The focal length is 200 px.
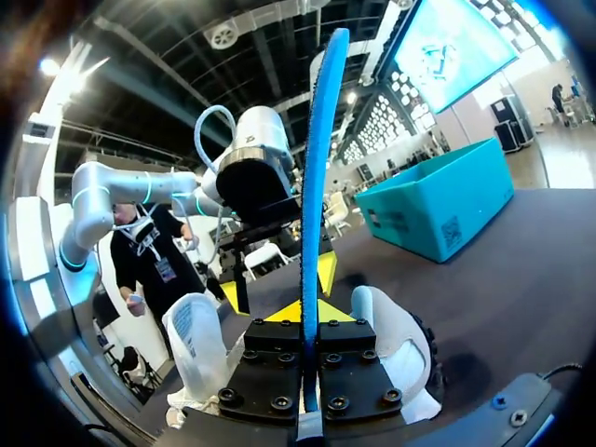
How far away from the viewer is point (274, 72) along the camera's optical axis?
13.619ft

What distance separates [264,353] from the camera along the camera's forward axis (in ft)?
0.22

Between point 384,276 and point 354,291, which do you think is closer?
point 354,291

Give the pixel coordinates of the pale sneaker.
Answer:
(396, 340)

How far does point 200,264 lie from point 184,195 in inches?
124.91

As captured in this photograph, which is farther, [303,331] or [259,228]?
[259,228]

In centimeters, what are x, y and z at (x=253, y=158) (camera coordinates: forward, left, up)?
(17.4, 5.5, 6.7)

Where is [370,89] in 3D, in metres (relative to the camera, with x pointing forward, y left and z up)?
(5.910, -2.268, 5.352)

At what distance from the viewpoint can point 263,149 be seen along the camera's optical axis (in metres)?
0.19

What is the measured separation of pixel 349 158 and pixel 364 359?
7.85m

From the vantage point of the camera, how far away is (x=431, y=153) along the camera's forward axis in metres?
5.52

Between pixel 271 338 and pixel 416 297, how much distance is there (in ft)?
0.79

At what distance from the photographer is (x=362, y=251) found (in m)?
0.53

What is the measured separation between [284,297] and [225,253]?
1.058ft

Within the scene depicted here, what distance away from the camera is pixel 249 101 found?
5.08 m

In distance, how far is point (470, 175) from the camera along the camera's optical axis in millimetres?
252

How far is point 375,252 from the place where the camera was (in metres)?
0.48

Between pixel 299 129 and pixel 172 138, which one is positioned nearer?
pixel 172 138
